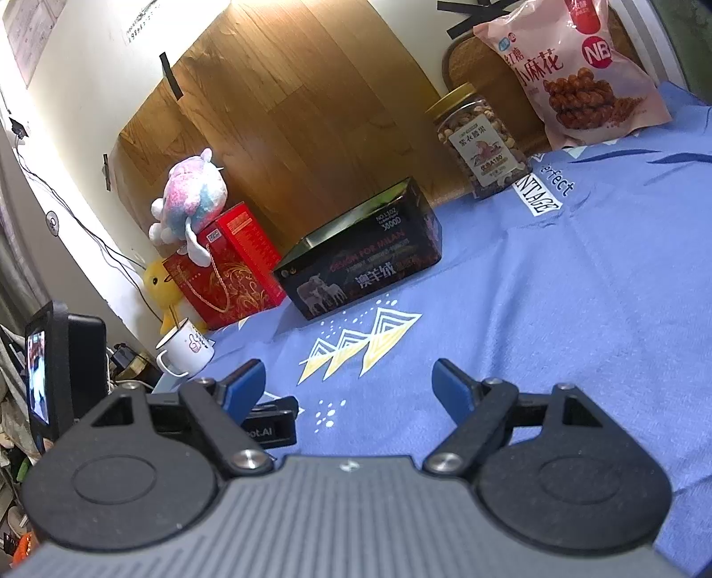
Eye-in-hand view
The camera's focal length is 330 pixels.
Input: From this vantage point, how far off is point (447, 416) (cm)?
Output: About 18.4 centimetres.
Input: Need the farther of point (478, 284) and point (260, 109) from the camera.
Output: Point (260, 109) is further.
Input: What's the camera depth reading for point (574, 316) (cm)?
Output: Around 17.1 centimetres.
Input: depth of point (307, 154) relative to point (553, 170), how much more
Use cm.
Output: My estimate is 15.4 centimetres.
Input: For this image, determine the depth of point (244, 104). Use cm.
Output: Looks like 46.1 centimetres.
Input: Report the point-to-point distance between point (244, 104) and point (447, 416). Use cm.
Output: Roughly 52.3 centimetres in a straight line.
Input: how far away is point (574, 316) from point (260, 109)
Use cm.
Output: It's about 50.4 centimetres.
